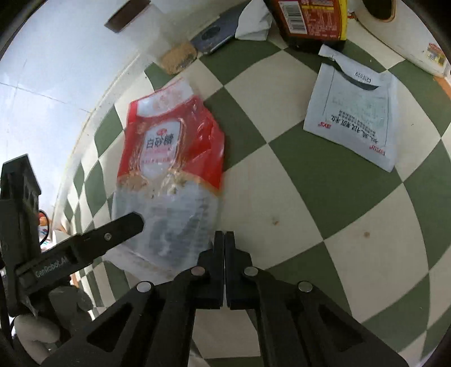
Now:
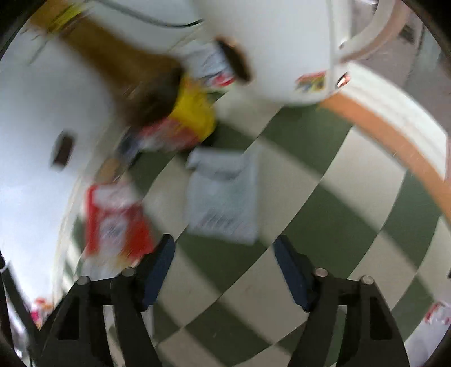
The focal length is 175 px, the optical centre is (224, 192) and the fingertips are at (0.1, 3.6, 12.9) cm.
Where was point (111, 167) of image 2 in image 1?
[181, 53]
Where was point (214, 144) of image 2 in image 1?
[343, 52]
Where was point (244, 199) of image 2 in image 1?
[384, 116]
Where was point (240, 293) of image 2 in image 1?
[355, 239]
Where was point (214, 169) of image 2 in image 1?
[349, 71]
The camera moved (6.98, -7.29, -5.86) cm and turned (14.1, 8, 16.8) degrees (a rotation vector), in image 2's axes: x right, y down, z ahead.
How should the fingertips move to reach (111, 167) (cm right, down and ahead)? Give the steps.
Same point in image 1: (181, 53)
Lens distortion: too large to triangulate
Depth: about 26.6 cm
Right of the camera: about -20.5 cm
Down from the camera: about -4.5 cm
From the fingertips = (right, down, depth) - fingertips = (-20.5, -4.5, 26.6) - (0.1, 3.6, 12.9) = (-20.6, -8.1, 13.7) cm
Between the fingers? no
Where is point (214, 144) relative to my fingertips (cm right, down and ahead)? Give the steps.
Same point in image 1: (343, 52)
Lens distortion: too large to triangulate
Depth: about 19.7 cm
Right of the camera = (x - centre x) * depth / focal length = (214 - 224) * 19.7 / 175 = -1.1 cm
Down from the camera = (y - centre y) * depth / focal length = (144 - 192) * 19.7 / 175 = -5.4 cm
From the fingertips = (right, down, depth) - fingertips = (-1.1, -5.4, 19.7) - (0.1, 3.6, 12.9) = (-1.2, -9.0, 6.8) cm
Between the fingers? no
